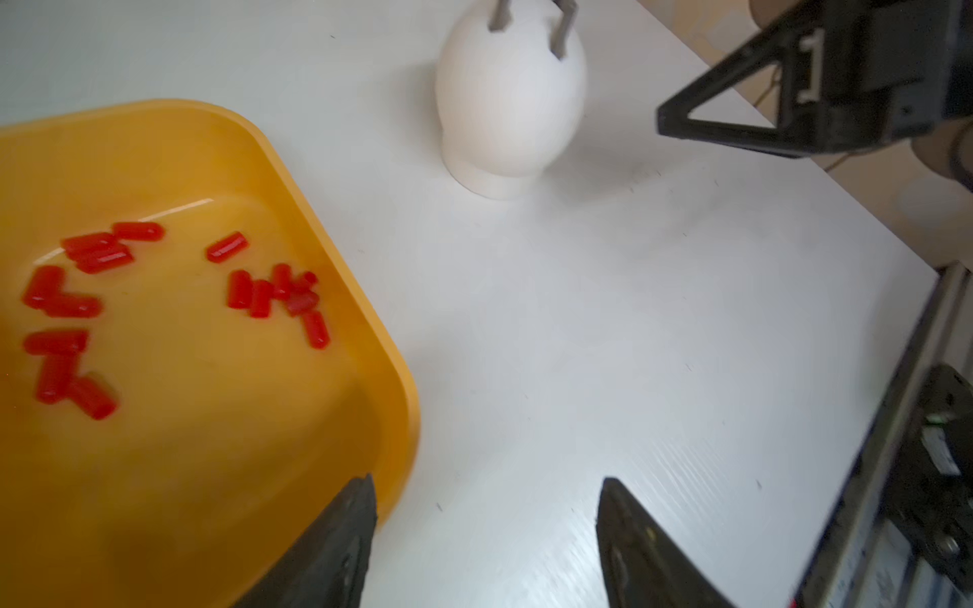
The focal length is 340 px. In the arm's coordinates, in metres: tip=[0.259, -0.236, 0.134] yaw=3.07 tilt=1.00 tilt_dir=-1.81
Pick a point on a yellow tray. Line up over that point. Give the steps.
Yellow tray: pixel (157, 503)
Where the gripper would land: (433, 500)
Error right in the image ~ -0.137 m
Error up in the image ~ -0.001 m
Image right, in the arm's axes = (cos(yaw), sin(yaw)) = (cos(3.07), sin(3.07)) = (-0.997, 0.072)
Image up, in the arm's axes = (-sin(yaw), cos(yaw)) = (-0.072, -0.997)
Move = error right * image right + error up * image up = -0.137 * (-0.997, 0.072) + (-0.001) * (-0.072, -0.997) = (0.137, -0.009) m
New position = tip + move = (0.259, -0.236) + (0.137, -0.009) = (0.396, -0.245) m
Length of the move = sqrt(0.137**2 + (-0.009)**2) = 0.137 m
Lined up before moving (within 0.02 m)? 0.137 >= 0.02, so no
